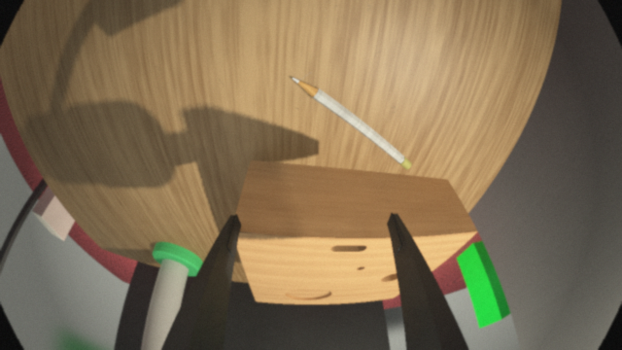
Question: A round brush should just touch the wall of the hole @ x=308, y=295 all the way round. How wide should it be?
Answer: 5 cm

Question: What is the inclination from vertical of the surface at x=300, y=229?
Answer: 0 deg

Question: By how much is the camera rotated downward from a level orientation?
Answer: 48 deg

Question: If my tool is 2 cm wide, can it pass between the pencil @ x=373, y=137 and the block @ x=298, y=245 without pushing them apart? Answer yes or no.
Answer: No

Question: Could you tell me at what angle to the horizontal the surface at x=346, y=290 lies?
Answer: 0 deg

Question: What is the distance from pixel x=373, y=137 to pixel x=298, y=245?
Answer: 9 cm

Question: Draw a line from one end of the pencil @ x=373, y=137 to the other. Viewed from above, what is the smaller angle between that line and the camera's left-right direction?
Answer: 37 deg

